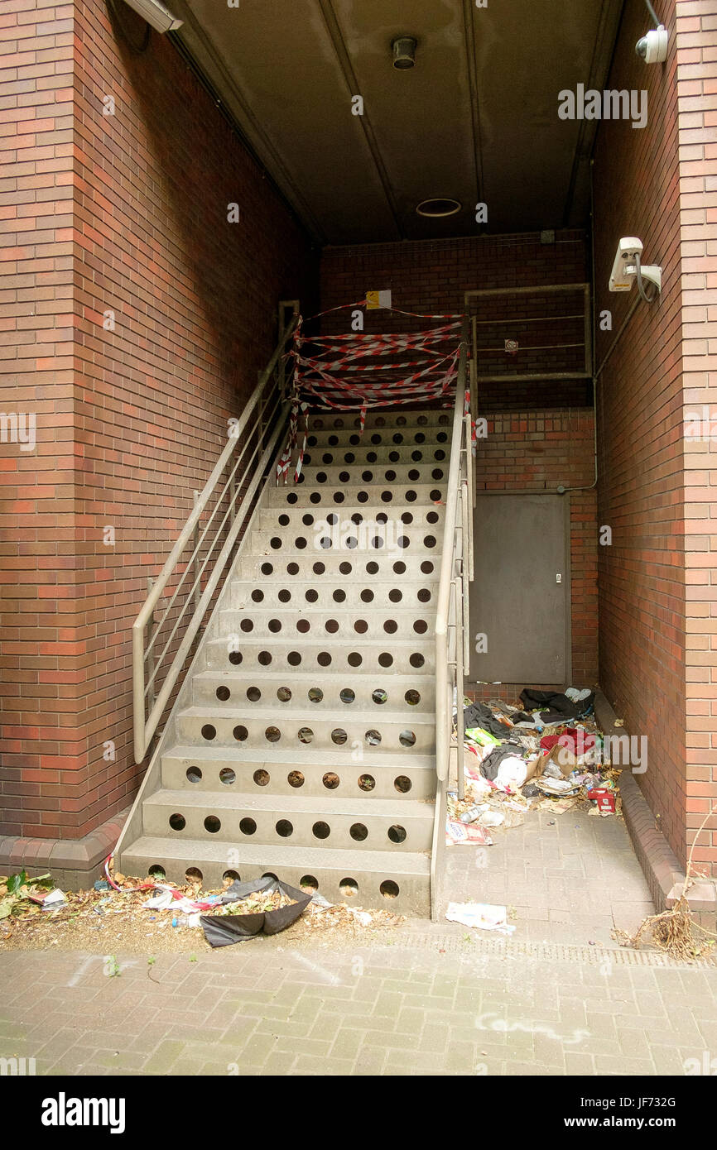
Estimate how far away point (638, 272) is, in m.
4.26
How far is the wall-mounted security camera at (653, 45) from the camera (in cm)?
378.7
